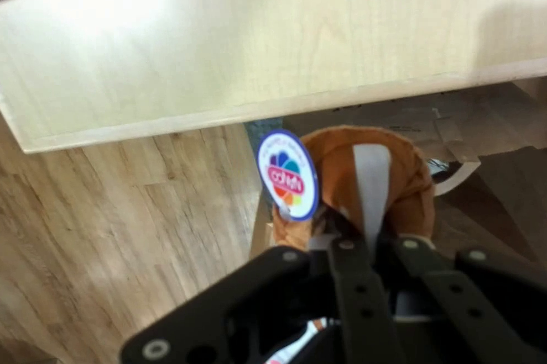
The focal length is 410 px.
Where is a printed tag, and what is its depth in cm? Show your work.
Pixel: (285, 167)
Edge pixels: (268, 133), (310, 217)
Size in the image = √((310 − 268)² + (217 − 133)²) = 94 px
Actual size ≈ 3.5 cm
Distance = focal length × actual size / size in the image = 410 × 3.5 / 94 = 15.3 cm
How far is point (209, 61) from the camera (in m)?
0.42
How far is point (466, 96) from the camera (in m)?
0.48
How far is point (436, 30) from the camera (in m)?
0.39
